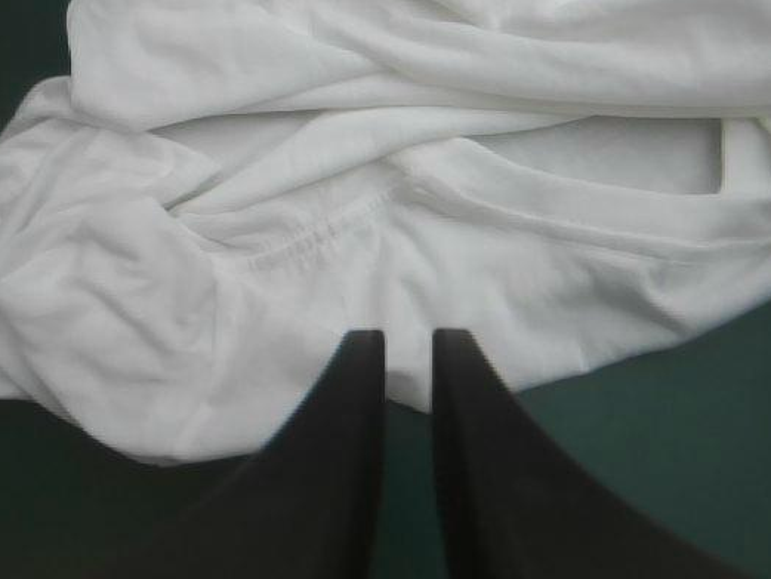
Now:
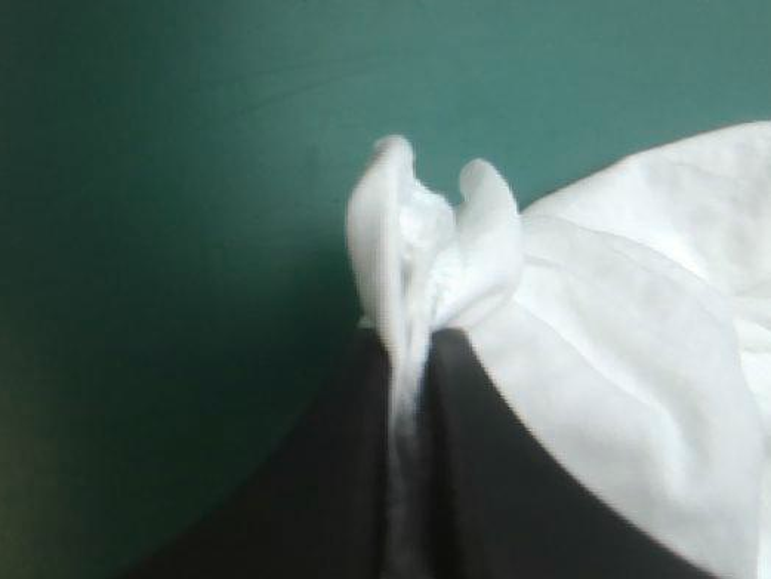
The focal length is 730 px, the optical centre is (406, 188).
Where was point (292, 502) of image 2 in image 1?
on the gripper
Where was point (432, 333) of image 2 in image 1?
moved
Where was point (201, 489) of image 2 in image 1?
out of view
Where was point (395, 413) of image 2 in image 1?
moved
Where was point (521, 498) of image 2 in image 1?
on the gripper
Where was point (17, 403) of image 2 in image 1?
out of view
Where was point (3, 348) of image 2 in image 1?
out of view
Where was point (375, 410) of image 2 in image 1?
on the gripper
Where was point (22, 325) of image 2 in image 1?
out of view
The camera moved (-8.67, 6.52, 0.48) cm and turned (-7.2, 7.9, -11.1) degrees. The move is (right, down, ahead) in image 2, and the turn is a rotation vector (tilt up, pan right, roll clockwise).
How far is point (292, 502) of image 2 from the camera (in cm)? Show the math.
Same point in image 1: it moves with the camera, so can't triangulate
Depth ≈ 7.0 cm
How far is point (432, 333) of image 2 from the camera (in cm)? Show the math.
Same point in image 1: it moved, so can't triangulate
Depth ≈ 11.2 cm
